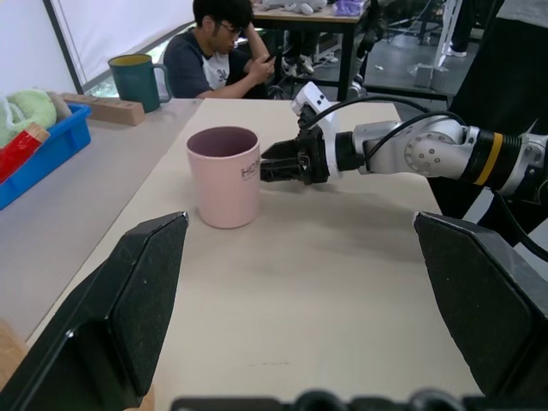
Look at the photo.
gripper aperture needed for the mug? [mm] Just the number. 76
What's the physical length of the mug? [mm] Just the number. 124
Could you tell me how far apart the mug and the person really are? [mm] Just the number. 1097
Depth reading at the person? [mm] Just the number. 1290
